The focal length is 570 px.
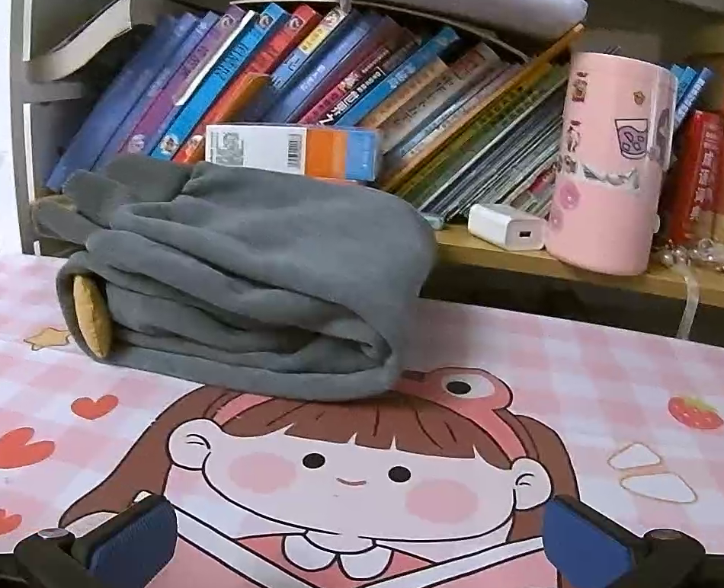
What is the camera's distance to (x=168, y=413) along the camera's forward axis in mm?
256

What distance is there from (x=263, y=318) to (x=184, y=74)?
34.2 cm

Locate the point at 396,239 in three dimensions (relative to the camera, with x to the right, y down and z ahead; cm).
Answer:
(1.9, -3.0, 31.3)

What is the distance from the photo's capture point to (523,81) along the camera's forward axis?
440mm

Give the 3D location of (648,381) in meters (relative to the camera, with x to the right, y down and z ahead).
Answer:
(0.178, 0.050, 0.319)

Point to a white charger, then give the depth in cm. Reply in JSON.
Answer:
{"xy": [509, 228], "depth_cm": 41.5}

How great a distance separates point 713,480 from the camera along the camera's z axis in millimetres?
224

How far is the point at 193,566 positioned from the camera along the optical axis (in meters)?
0.17

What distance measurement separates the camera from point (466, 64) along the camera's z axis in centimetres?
46.5

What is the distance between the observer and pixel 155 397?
267mm

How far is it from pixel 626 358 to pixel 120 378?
311 millimetres

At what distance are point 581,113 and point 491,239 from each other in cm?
12.0

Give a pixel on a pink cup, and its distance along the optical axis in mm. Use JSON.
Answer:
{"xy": [613, 161], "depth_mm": 365}

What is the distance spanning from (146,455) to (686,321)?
392 mm

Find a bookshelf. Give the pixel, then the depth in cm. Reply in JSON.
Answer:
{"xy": [452, 246], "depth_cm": 43.0}

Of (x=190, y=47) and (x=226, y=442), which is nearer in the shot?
(x=226, y=442)

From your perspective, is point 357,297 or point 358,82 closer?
point 357,297

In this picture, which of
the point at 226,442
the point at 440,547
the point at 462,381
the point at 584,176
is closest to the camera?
the point at 440,547

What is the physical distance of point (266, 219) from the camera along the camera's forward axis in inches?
12.73

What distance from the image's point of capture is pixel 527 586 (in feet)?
0.55
